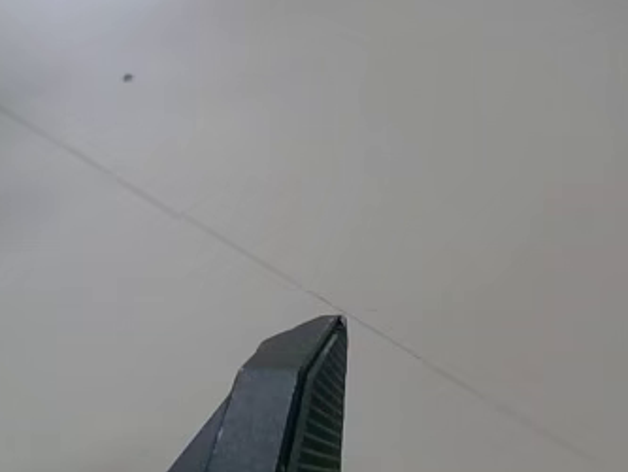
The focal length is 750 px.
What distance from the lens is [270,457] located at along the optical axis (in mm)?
67

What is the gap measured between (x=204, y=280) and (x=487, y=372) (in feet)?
0.362

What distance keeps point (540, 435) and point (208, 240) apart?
14.6 centimetres

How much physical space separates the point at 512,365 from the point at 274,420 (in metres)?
0.210

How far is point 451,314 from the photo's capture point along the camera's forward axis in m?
0.282

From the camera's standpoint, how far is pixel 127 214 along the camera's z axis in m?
0.309

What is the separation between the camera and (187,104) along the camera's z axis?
0.367m

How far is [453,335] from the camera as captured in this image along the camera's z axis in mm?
274

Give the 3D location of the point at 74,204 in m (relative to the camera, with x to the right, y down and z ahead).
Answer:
(-0.094, -0.012, 0.311)

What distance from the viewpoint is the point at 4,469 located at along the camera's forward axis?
22.6cm

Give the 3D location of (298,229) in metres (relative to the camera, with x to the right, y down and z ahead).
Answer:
(-0.005, -0.002, 0.309)

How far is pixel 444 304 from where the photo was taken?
0.285 meters

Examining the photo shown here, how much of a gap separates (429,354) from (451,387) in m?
0.016

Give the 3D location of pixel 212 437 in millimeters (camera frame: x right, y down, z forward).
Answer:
(-9, 19, 72)

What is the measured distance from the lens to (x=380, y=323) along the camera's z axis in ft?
0.906

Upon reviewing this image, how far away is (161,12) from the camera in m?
0.431
